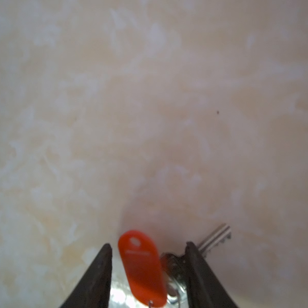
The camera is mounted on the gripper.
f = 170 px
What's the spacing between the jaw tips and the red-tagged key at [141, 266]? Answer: 0.8 cm.
